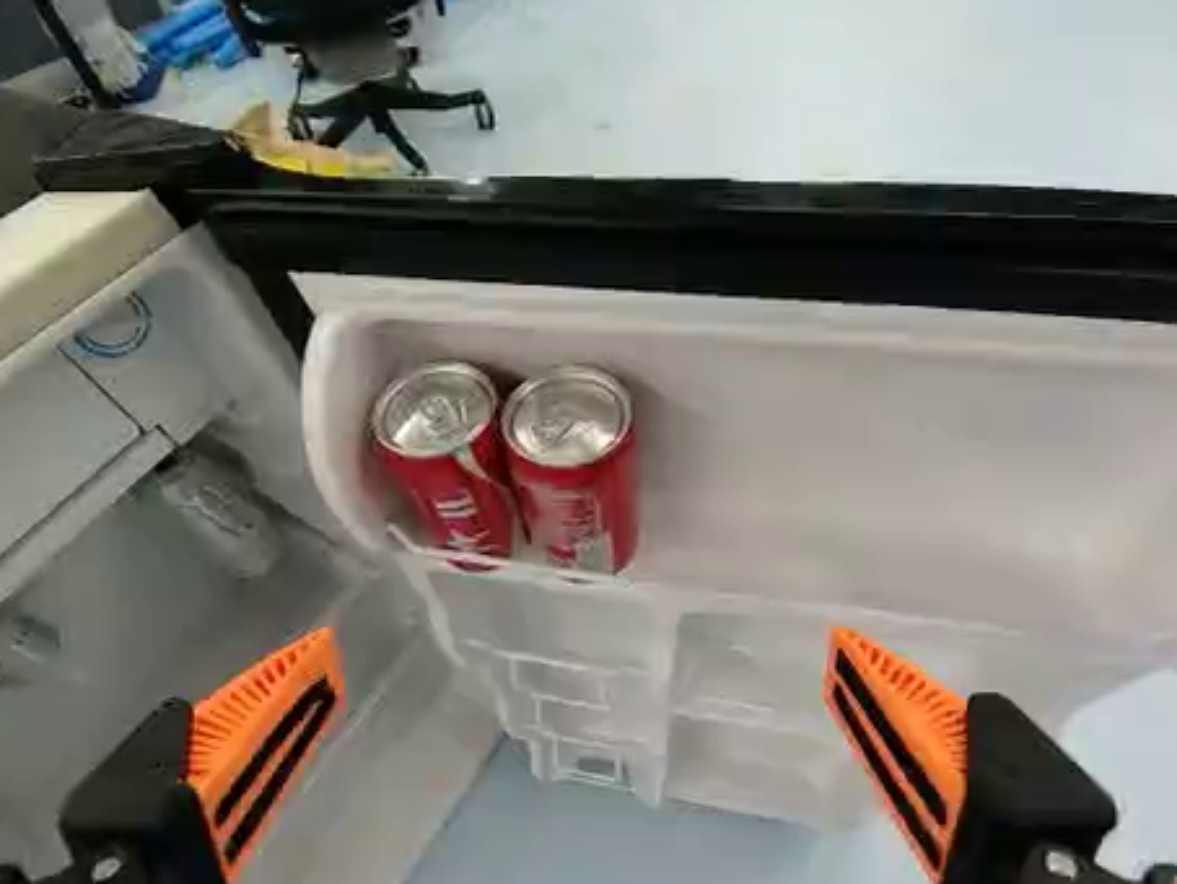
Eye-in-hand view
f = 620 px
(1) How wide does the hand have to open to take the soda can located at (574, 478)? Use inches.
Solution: 2.1 inches
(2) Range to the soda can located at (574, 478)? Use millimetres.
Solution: 247 millimetres
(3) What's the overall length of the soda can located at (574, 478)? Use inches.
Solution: 3.7 inches
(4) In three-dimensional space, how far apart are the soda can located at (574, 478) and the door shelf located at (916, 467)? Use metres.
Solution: 0.152 metres
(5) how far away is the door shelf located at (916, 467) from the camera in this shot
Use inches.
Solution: 10.7 inches
